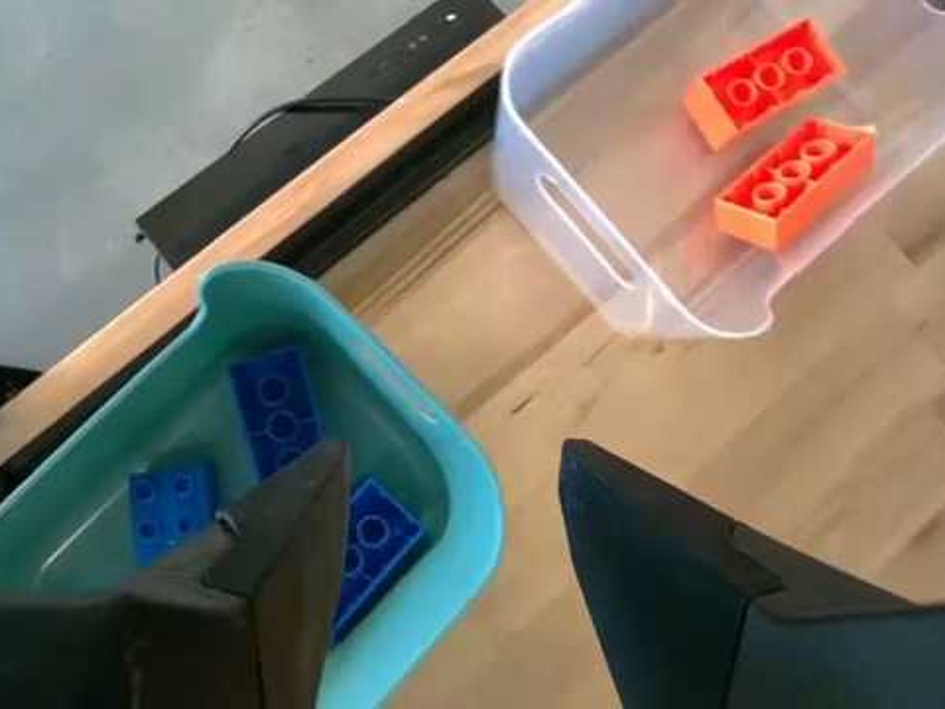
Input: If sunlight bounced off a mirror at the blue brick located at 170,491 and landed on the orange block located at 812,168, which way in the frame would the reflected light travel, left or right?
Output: right
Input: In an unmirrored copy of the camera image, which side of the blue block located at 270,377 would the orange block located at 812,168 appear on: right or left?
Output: right
